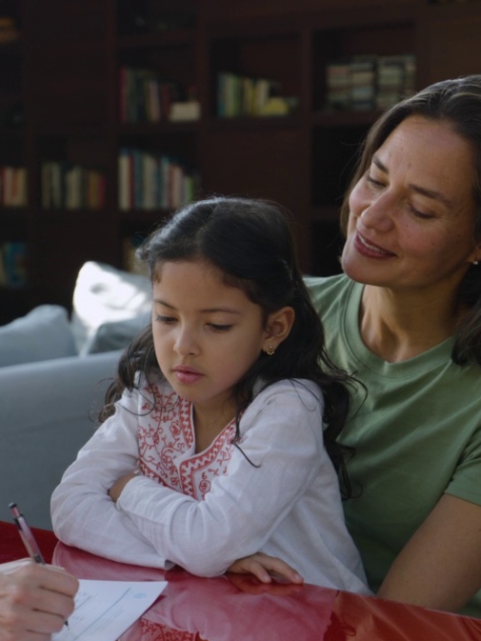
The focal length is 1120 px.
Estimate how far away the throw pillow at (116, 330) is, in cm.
352.7
